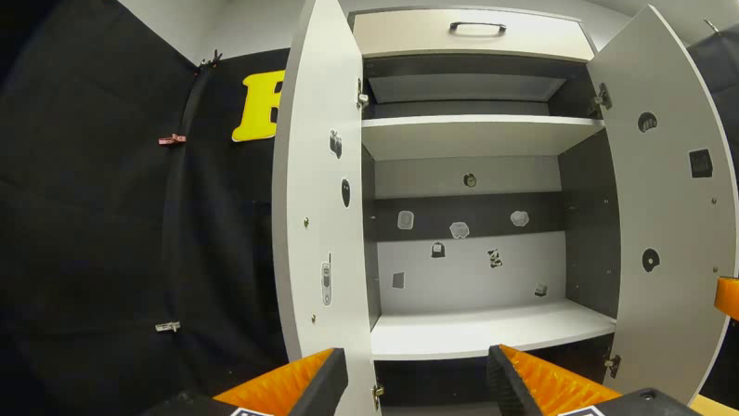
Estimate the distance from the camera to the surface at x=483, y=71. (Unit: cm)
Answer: 54.2 centimeters
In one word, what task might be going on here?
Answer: Opening
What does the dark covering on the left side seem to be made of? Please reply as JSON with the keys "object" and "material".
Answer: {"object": "dark covering", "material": "fabric"}
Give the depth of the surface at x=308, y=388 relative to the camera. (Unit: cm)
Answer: 10.4 centimeters
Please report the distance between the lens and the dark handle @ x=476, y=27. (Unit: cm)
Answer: 46.7 centimeters
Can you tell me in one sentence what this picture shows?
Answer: A gripper with orange fingers faces an open white cabinet with empty shelves and small stickers inside, next to black fabric with a yellow letter-shaped piece on it.
